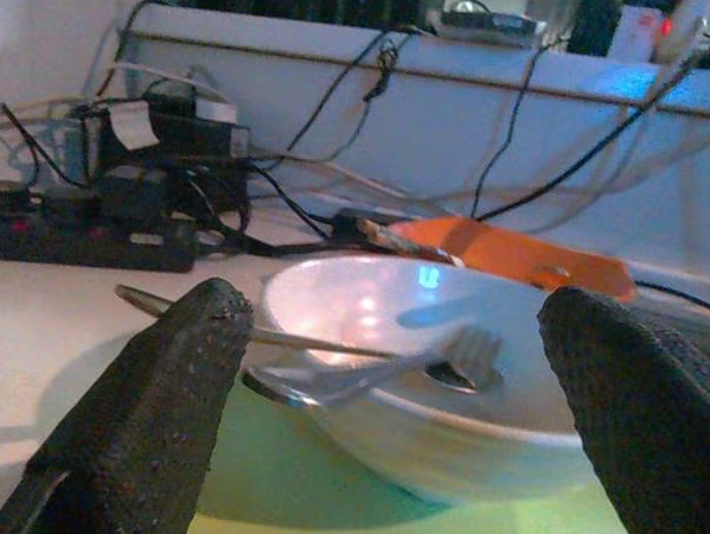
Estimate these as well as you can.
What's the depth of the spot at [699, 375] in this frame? From where the picture was taken, the spot at [699, 375] is about 0.067 metres away.
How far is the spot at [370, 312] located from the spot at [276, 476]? Going straight from the spot at [370, 312] to the spot at [276, 476] covers 0.098 metres.
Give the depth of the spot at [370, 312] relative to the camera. From the viewpoint of this photo, the spot at [370, 312] is 0.250 metres away.
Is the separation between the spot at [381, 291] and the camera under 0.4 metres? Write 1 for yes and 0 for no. 1
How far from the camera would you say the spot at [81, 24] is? Looking through the camera, the spot at [81, 24] is about 0.556 metres away.
